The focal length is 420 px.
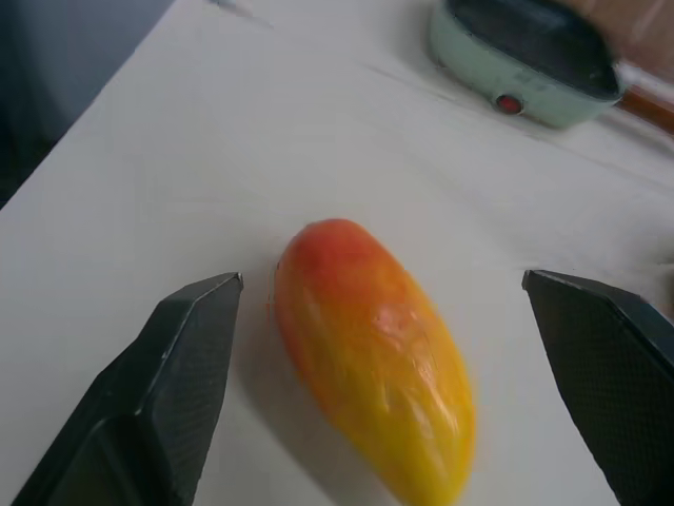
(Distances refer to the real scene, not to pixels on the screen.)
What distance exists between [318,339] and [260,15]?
291 mm

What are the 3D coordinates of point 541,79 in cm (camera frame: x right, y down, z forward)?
(17.0, -14.6, 34.1)

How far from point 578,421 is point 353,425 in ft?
0.248

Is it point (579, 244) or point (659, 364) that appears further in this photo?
point (579, 244)

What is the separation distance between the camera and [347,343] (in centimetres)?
14.0

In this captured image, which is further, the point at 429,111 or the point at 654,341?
the point at 429,111

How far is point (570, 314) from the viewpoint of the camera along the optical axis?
8.4cm

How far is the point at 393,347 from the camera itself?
140 mm

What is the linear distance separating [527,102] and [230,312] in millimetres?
360

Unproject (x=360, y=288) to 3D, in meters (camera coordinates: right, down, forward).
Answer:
(0.008, 0.012, 0.149)

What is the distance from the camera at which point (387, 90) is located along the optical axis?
1.072 ft

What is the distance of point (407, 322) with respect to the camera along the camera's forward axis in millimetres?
146

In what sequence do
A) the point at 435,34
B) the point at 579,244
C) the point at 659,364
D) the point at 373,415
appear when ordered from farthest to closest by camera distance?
the point at 435,34
the point at 579,244
the point at 373,415
the point at 659,364

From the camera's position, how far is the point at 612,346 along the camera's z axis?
0.070 meters

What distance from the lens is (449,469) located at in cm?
13.2

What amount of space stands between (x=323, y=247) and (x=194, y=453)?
0.323ft

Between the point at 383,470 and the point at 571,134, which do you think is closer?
the point at 383,470

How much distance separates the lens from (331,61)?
1.059 ft

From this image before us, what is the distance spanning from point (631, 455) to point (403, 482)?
3.20 inches

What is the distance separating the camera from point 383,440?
0.436 feet

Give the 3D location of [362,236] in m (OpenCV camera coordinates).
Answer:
(0.011, -0.008, 0.170)

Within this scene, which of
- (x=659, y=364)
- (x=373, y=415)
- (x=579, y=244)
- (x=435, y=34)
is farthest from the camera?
(x=435, y=34)

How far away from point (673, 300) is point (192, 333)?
344mm
